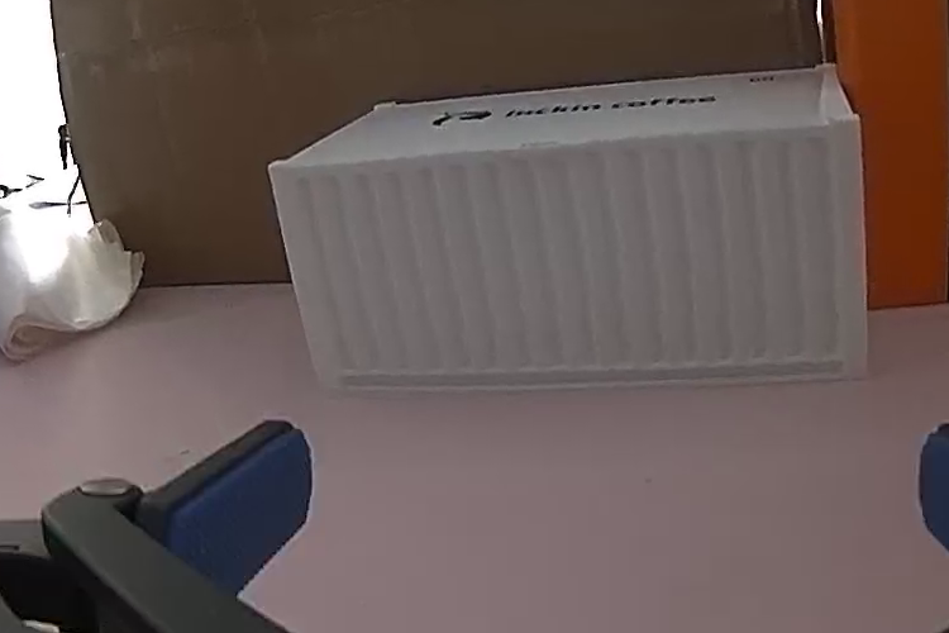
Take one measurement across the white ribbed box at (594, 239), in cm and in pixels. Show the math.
Actual size: about 21.1 cm
Opposite edges: (288, 263), (861, 219)
Apparent size = sqrt((861 - 288)^2 + (263 - 219)^2) = 575 px
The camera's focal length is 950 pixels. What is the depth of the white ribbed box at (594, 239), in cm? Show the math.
Distance from the camera = focal length * actual size / apparent size = 950 * 21.1 / 575 = 34.9 cm
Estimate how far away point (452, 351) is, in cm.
35.0
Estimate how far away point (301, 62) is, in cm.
44.0
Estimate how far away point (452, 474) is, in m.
0.298
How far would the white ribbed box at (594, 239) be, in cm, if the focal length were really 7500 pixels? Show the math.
Distance from the camera = focal length * actual size / apparent size = 7500 * 21.1 / 575 = 275.2 cm
